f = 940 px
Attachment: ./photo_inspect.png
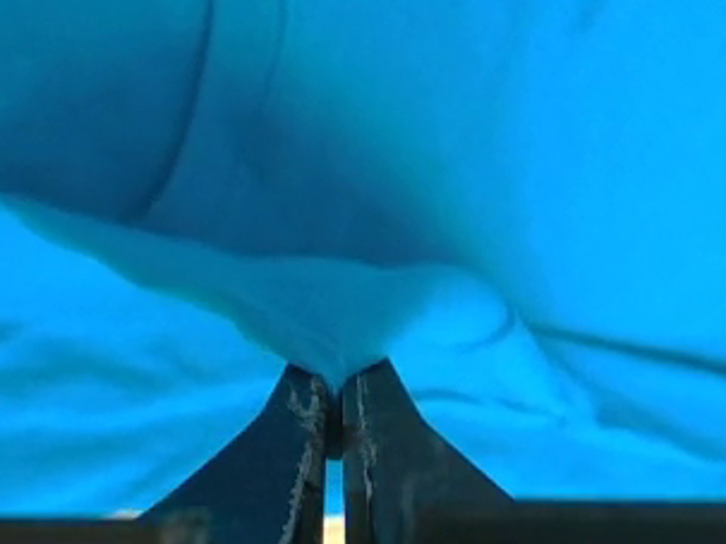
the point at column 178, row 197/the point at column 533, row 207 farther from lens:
the point at column 533, row 207
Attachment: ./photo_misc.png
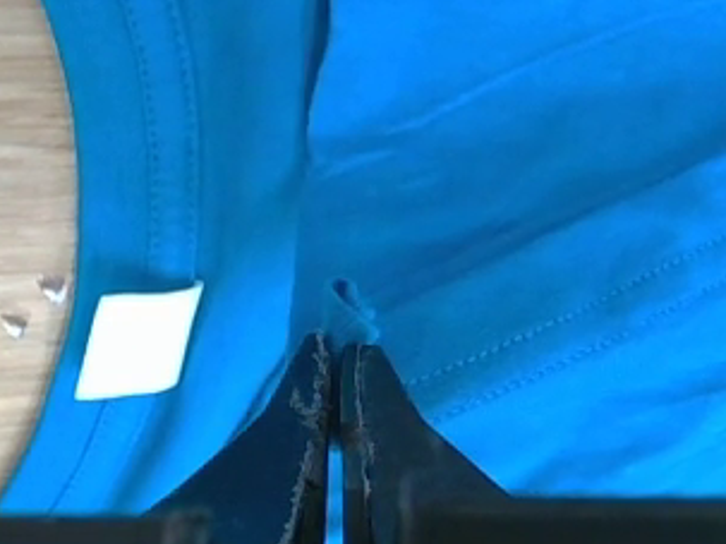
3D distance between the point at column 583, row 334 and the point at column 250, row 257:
7.7 centimeters
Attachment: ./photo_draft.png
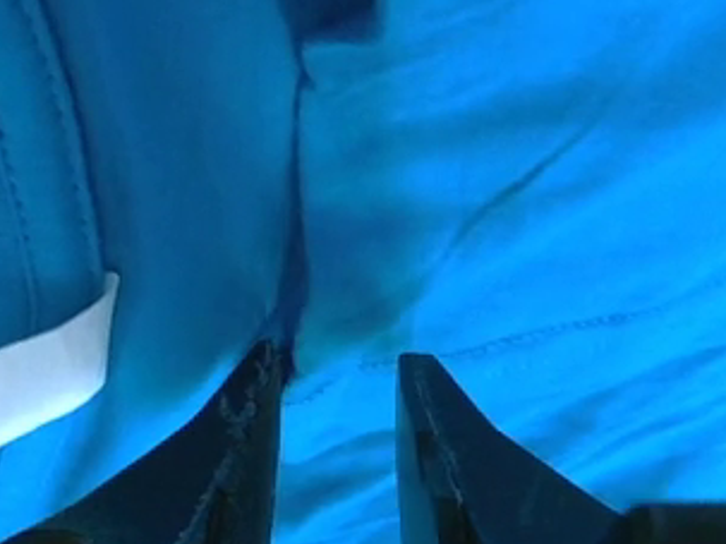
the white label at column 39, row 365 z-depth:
12.8 centimeters
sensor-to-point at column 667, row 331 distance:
17.9 centimeters
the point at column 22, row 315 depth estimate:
12.6 centimeters
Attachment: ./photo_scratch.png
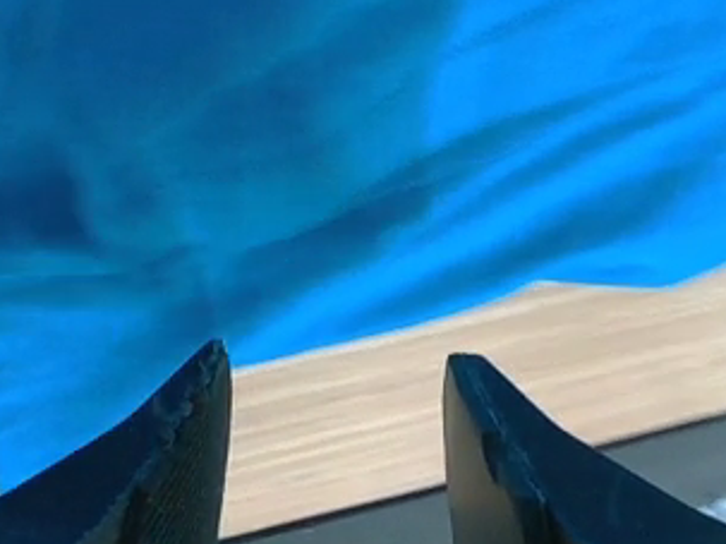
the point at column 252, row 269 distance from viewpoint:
16.0 centimeters
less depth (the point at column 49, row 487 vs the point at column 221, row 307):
the point at column 49, row 487
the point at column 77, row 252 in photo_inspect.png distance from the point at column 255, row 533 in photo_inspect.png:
14.7 centimeters
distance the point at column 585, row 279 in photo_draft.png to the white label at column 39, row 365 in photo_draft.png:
8.7 centimeters
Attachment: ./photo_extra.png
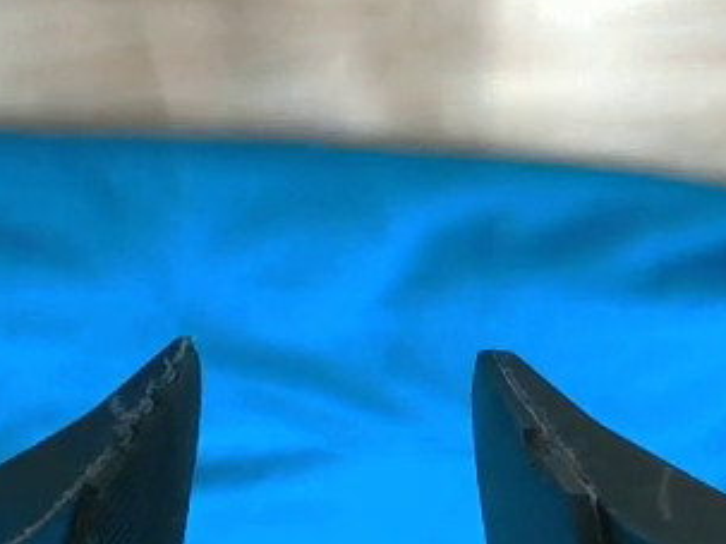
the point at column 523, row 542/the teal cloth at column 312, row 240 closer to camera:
the point at column 523, row 542
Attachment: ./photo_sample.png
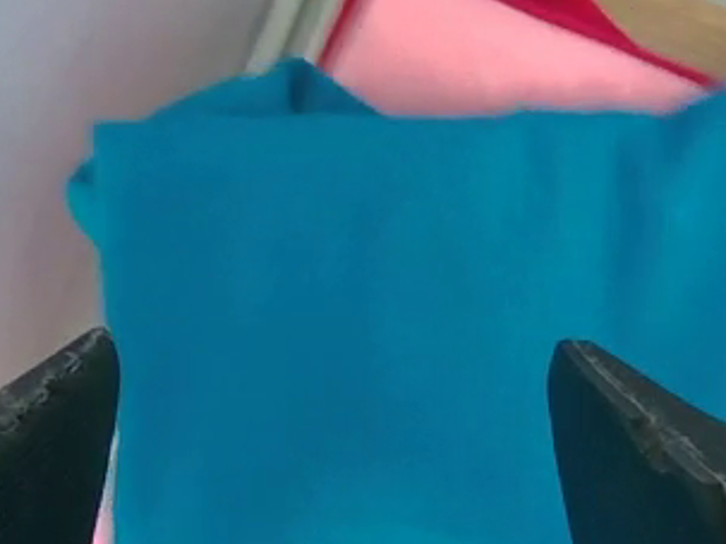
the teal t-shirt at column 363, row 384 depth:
18.6 centimeters
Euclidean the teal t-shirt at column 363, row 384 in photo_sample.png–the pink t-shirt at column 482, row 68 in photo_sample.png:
8.1 centimeters
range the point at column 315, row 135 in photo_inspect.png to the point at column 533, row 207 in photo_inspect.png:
7.5 centimeters
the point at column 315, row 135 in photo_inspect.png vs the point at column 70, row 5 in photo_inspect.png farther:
the point at column 315, row 135 in photo_inspect.png
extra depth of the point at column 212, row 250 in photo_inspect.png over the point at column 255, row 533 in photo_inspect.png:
15.8 centimeters
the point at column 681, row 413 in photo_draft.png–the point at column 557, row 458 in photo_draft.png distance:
3.1 centimeters
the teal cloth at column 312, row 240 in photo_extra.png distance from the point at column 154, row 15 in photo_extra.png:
5.2 centimeters
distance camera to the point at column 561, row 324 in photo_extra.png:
19.6 centimeters
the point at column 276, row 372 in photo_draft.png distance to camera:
13.3 centimeters
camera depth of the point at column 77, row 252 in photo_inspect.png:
21.1 centimeters
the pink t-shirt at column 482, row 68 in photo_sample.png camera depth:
21.7 centimeters
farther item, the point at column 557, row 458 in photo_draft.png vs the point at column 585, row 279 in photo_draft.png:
the point at column 557, row 458 in photo_draft.png
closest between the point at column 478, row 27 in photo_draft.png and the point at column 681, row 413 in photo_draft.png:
the point at column 478, row 27 in photo_draft.png
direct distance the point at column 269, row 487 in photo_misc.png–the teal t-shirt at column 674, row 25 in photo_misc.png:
15.1 centimeters
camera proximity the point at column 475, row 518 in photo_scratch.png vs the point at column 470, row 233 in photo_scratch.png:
the point at column 475, row 518 in photo_scratch.png
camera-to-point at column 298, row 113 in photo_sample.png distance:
21.2 centimeters
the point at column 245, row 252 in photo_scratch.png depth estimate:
15.6 centimeters
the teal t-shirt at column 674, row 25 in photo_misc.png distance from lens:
19.8 centimeters
